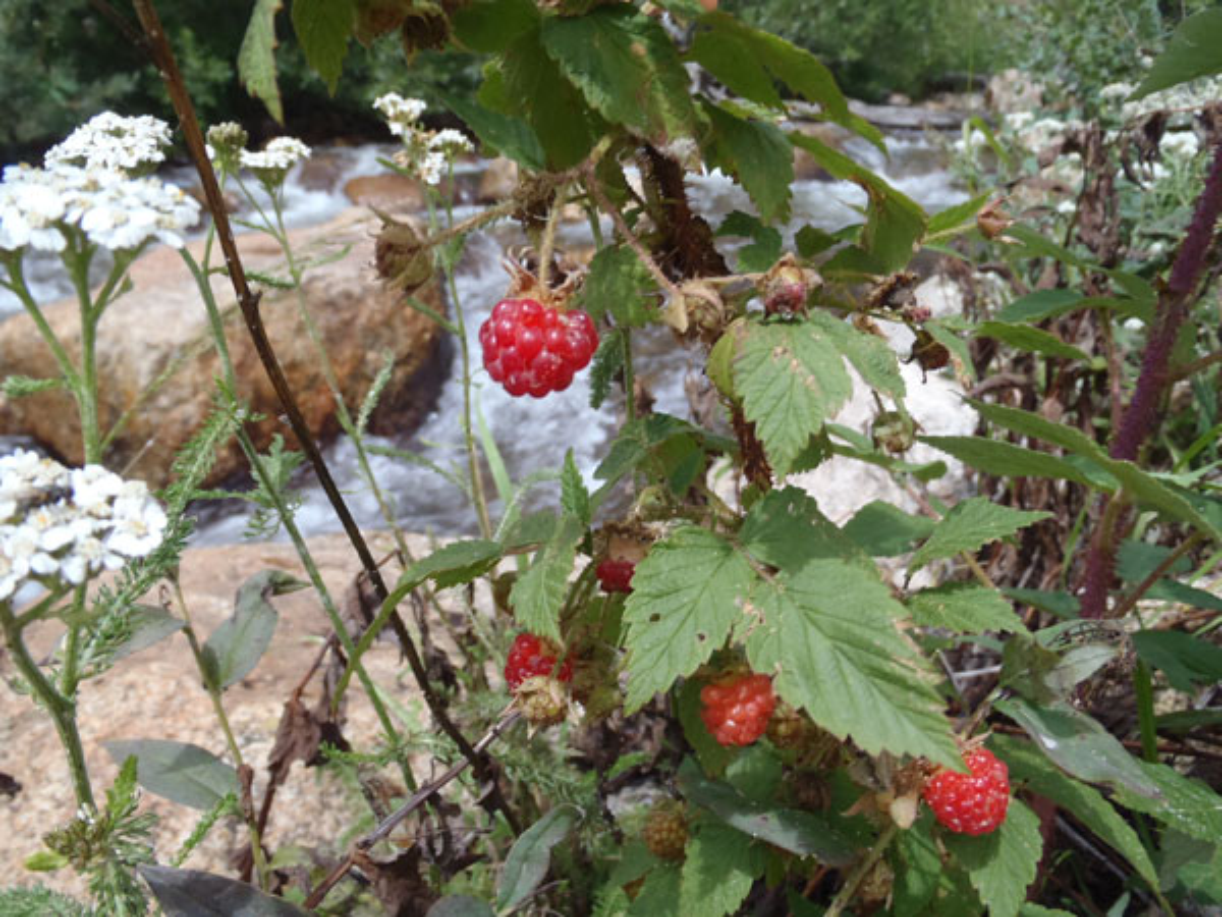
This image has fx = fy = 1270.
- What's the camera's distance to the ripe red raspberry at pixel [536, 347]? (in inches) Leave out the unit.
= 7
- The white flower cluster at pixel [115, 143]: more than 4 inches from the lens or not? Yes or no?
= yes
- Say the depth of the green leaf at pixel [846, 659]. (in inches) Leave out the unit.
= 7
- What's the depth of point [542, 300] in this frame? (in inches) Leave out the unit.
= 7
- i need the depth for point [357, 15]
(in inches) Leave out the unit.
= 7
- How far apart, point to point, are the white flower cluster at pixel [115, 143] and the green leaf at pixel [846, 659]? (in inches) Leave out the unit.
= 6
